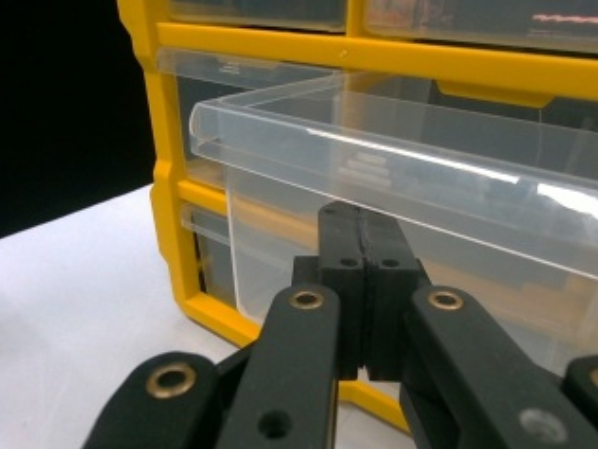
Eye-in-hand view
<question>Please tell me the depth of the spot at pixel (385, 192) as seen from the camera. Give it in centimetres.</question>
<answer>around 9.6 centimetres</answer>
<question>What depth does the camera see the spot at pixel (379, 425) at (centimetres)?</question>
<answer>around 25.4 centimetres</answer>
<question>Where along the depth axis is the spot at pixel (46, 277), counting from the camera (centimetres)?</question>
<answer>around 38.6 centimetres</answer>
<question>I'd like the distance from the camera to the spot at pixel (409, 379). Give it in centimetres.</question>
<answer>around 8.0 centimetres</answer>
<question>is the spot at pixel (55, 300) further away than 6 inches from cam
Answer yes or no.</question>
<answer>yes</answer>
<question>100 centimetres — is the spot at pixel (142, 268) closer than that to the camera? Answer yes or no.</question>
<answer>yes</answer>
